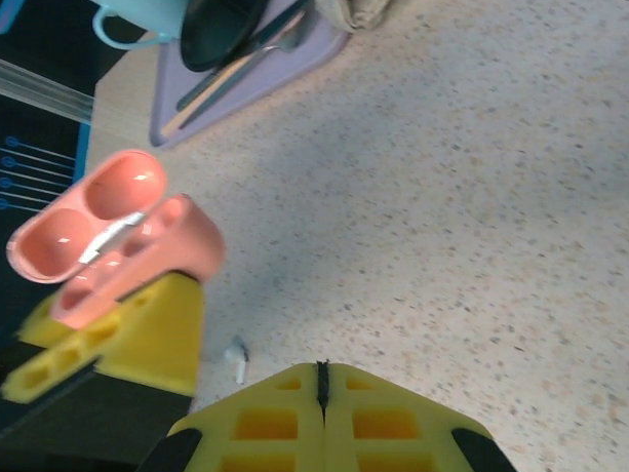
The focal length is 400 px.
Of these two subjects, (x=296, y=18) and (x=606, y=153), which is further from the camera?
(x=296, y=18)

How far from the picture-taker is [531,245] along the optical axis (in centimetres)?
20.4

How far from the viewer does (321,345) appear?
0.280 meters

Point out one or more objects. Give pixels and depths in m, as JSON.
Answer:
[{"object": "black bowl", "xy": [221, 23], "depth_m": 0.436}, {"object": "pink charging case", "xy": [144, 247], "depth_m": 0.132}, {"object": "lavender tray", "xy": [267, 88], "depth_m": 0.368}, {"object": "pale blue mug", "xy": [144, 7], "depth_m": 0.457}, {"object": "speckled counter", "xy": [472, 192], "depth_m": 0.230}, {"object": "small white earbud", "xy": [239, 359], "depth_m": 0.328}]

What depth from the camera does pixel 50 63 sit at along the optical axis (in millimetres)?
671

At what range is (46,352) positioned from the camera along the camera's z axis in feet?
0.427

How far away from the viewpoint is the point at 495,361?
8.06 inches

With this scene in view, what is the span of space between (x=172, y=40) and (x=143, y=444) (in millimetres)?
513

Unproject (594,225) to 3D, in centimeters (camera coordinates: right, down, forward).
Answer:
(13.3, -0.5, 18.7)

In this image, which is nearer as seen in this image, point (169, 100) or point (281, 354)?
point (281, 354)

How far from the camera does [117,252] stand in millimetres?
138

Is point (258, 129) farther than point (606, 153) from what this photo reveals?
Yes

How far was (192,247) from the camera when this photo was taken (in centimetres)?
13.8

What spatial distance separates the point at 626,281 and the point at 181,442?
19.7 centimetres

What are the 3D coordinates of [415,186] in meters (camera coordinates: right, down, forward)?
(0.064, -0.032, 0.255)

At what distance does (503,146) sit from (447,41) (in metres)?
0.086

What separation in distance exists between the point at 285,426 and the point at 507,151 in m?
0.204

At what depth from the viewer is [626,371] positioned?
170mm
